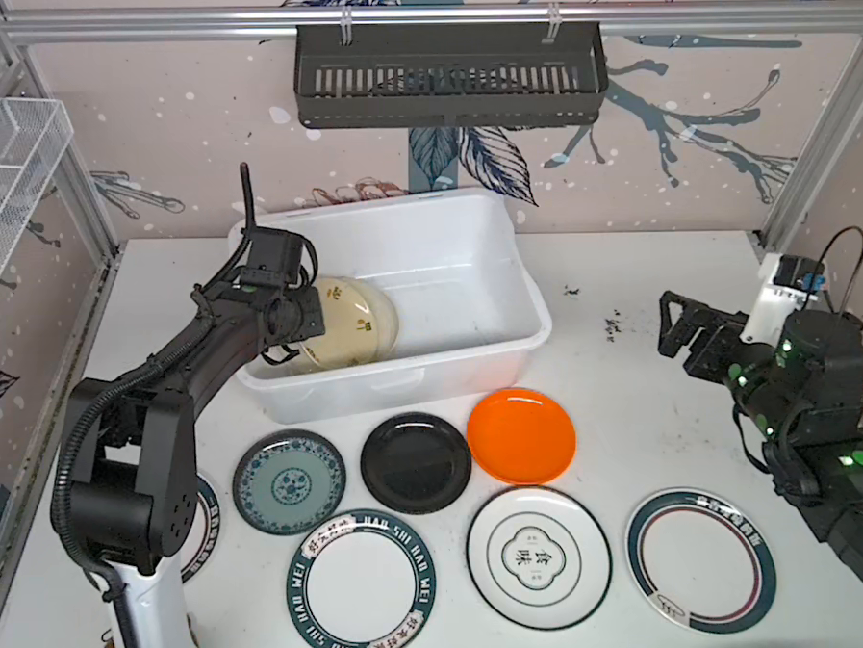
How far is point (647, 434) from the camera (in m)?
0.998
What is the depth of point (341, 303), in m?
1.083
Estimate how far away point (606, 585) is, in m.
0.840
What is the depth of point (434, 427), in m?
0.962
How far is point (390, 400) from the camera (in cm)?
101.5
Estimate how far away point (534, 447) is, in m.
0.968
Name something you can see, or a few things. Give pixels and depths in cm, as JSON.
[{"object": "orange plate", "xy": [519, 434], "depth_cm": 97.8}, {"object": "teal patterned small plate", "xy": [309, 499], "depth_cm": 92.8}, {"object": "green rim lettered plate", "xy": [362, 574], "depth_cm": 86.0}, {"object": "white plate black emblem", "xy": [538, 557], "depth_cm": 87.5}]
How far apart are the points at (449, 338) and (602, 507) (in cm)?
34.2
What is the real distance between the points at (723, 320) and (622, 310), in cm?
47.9
